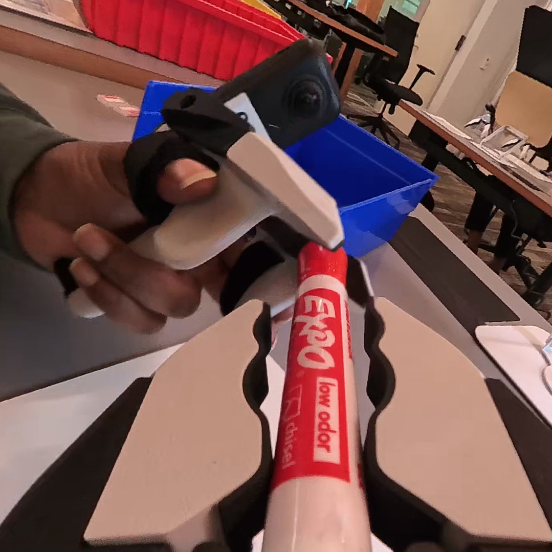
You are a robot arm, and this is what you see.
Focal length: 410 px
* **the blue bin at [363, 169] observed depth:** 23 in.
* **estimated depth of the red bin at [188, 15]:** 30 in.
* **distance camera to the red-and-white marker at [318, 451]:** 3 in.
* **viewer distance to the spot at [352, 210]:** 14 in.
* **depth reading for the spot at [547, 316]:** 96 in.
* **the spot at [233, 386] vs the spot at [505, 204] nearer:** The spot at [233, 386].
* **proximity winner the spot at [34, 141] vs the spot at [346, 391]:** The spot at [346, 391].
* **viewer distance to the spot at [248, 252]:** 8 in.
